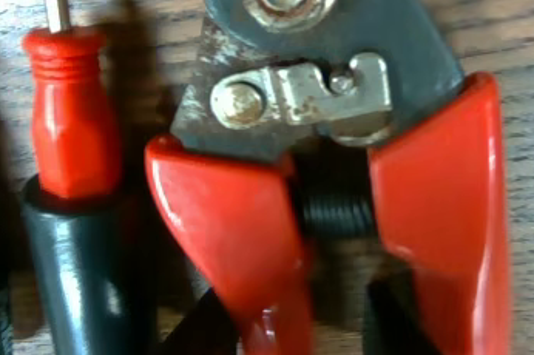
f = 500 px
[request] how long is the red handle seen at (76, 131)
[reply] 2.4 cm.
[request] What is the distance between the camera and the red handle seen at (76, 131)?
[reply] 7.0 cm.
